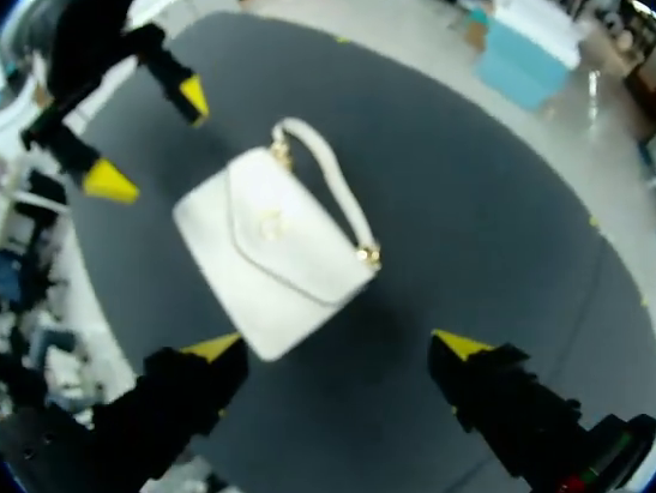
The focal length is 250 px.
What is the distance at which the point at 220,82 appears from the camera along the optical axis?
0.38m

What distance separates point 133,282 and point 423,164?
17.68 inches

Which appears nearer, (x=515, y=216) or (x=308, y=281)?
(x=308, y=281)

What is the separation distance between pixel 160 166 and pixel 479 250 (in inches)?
19.31

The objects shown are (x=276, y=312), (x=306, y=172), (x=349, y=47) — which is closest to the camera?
(x=276, y=312)

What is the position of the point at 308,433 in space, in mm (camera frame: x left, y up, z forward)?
(24, -218, 239)

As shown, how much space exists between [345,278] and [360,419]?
0.548 ft

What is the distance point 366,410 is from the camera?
0.24 meters

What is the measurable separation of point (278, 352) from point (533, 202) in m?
0.37

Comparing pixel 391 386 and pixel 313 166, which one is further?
pixel 313 166

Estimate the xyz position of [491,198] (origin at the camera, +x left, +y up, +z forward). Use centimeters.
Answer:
(-21.1, 6.2, 27.9)

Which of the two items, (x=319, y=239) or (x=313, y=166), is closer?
(x=319, y=239)

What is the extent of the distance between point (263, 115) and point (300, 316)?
0.30m

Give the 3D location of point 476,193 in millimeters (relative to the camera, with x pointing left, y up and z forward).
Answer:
(-190, 67, 283)

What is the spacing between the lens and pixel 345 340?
10.31 inches

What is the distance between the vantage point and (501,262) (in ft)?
0.85

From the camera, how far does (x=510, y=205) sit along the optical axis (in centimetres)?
27.4

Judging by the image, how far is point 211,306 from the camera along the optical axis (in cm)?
28.5

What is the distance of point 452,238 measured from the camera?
0.899 ft

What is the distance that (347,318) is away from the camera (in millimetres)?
267

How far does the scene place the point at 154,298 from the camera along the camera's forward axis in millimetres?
296

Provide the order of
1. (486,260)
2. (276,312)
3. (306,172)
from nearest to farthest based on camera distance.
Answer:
1. (276,312)
2. (486,260)
3. (306,172)

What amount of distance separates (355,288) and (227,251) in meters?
0.13
